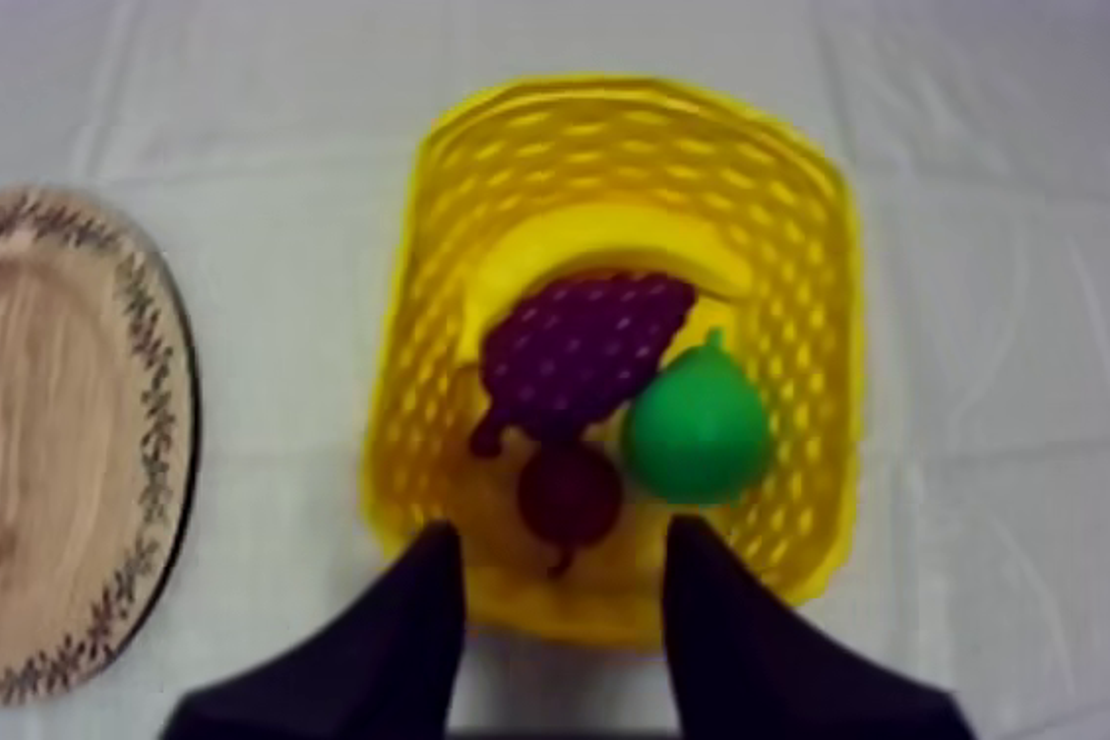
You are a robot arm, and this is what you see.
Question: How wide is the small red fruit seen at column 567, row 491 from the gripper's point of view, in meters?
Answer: 0.048 m

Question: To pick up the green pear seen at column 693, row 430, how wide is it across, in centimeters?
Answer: 6.7 cm

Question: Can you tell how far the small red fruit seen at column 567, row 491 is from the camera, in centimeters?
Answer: 33.7 cm

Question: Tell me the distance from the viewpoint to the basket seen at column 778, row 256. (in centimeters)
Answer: 35.4 cm

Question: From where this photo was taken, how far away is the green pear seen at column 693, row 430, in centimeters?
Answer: 31.4 cm

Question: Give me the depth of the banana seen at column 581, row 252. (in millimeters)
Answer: 353 mm

